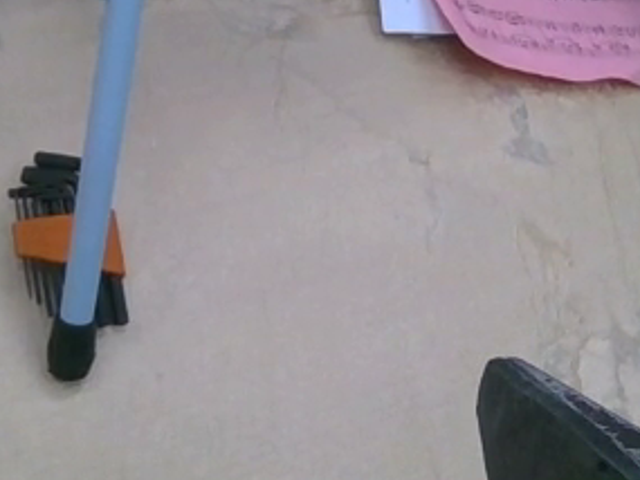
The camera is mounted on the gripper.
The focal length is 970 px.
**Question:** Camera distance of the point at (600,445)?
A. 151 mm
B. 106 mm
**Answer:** B

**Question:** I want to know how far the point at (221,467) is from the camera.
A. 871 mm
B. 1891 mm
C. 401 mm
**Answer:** C

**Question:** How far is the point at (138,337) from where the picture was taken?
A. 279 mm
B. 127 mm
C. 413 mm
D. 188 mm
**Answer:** C

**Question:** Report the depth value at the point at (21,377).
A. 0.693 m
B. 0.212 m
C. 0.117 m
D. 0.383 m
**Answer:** D

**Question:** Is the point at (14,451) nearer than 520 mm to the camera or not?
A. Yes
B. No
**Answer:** A

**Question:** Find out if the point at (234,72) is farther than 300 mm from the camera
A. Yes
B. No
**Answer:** A

